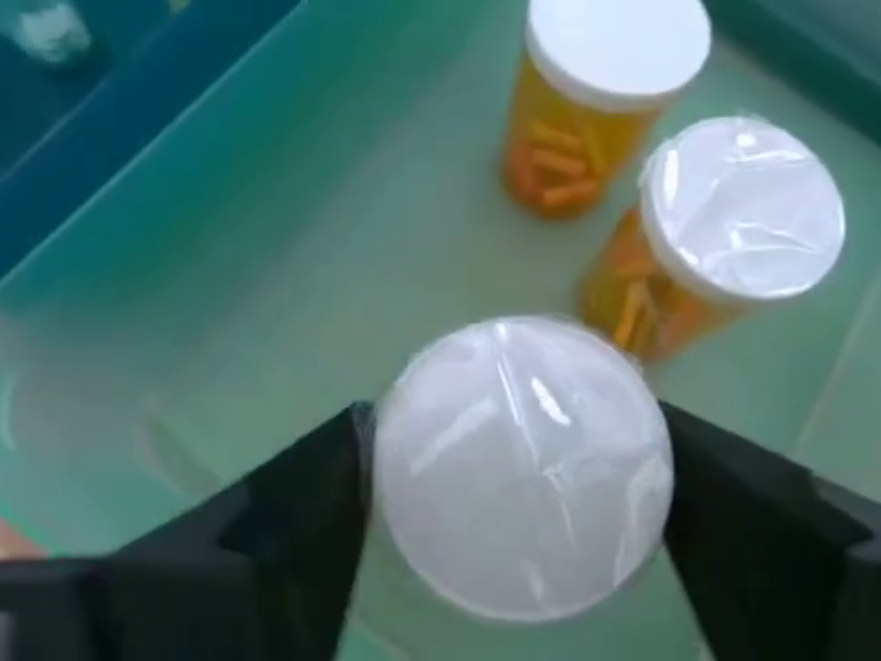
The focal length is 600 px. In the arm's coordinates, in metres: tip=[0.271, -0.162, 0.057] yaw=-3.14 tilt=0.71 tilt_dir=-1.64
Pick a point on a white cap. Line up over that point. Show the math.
White cap: pixel (520, 467)
Going straight down, the gripper lands at: (524, 433)
Gap right in the image ≈ -0.003 m
Gap up in the image ≈ -0.008 m
Image right, in the arm's axes = (cos(yaw), sin(yaw)) = (cos(-3.14), sin(-3.14)) = (-1.000, -0.002)
Image up, in the arm's axes = (-sin(yaw), cos(yaw)) = (0.002, -1.000)
Move = gap right × image right + gap up × image up = -0.003 × (-1.000, -0.002) + (-0.008) × (0.002, -1.000) = (0.003, 0.008) m
Goal = tip + move = (0.271, -0.162) + (0.003, 0.008) = (0.274, -0.154) m
Length of the move = √(0.003² + 0.008²) = 0.009 m
Lined up already (within 0.02 m)? 0.009 < 0.02, so yes
